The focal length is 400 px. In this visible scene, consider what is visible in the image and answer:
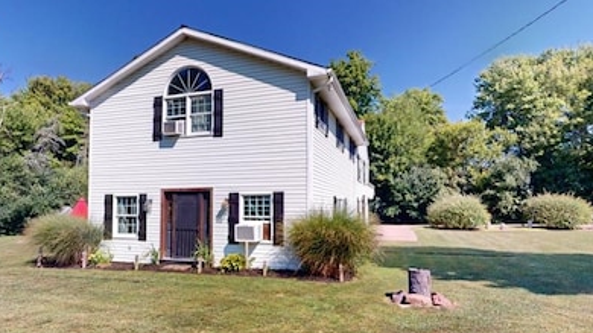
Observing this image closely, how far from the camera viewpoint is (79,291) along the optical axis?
732 cm

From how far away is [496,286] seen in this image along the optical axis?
7779mm

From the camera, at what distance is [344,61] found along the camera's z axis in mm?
31860

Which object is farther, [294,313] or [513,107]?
[513,107]

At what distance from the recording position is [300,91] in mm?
10124

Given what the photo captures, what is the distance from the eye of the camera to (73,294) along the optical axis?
7.05 meters

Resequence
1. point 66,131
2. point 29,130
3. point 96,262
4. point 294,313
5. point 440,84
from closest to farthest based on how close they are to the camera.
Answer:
point 294,313 < point 96,262 < point 440,84 < point 29,130 < point 66,131

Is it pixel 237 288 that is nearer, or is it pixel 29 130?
pixel 237 288

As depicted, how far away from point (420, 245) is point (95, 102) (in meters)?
12.3

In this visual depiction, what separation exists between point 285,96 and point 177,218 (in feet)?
14.5

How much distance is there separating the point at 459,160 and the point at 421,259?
2064 centimetres

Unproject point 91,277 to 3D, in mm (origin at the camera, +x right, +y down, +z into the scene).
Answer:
(-4719, 2565, 8799)

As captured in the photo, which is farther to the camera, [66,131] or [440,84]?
[66,131]

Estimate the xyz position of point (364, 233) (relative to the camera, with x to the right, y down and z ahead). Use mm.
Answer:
(1439, 1459, 8586)

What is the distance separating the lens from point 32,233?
1023 centimetres

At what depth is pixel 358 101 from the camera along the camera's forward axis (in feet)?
107

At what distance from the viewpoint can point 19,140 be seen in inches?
1030

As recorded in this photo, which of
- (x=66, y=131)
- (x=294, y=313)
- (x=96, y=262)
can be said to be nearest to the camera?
(x=294, y=313)

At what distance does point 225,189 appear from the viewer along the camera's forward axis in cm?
1038

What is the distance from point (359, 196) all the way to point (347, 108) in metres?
7.45

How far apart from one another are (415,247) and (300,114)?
757 centimetres

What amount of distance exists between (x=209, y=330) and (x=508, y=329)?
387cm

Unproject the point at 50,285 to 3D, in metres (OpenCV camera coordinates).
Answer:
(-5.07, 2.45, 7.82)
